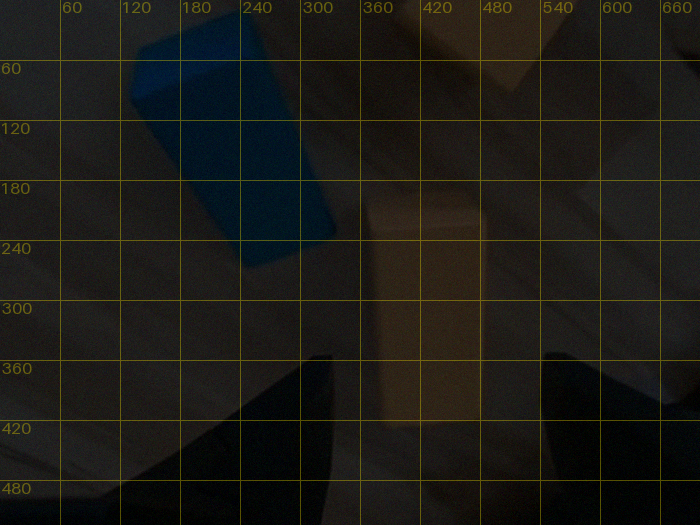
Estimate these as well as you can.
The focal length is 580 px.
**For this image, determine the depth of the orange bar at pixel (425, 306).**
14.8 centimeters

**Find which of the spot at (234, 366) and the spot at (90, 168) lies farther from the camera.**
the spot at (234, 366)

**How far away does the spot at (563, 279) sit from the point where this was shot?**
18.3 centimeters

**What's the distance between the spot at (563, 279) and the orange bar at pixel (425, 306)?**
6.1 centimeters

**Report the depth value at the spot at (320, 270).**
18.3 centimeters

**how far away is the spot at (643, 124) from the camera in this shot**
16.3 centimeters

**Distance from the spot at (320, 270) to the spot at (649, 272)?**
10.6 centimeters

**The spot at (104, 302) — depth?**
18.5 centimeters

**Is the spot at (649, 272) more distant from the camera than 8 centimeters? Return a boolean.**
true

